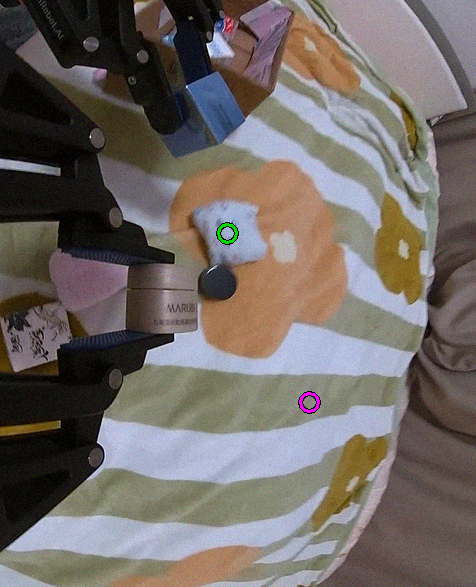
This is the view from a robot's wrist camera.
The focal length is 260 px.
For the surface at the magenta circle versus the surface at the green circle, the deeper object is the surface at the magenta circle.
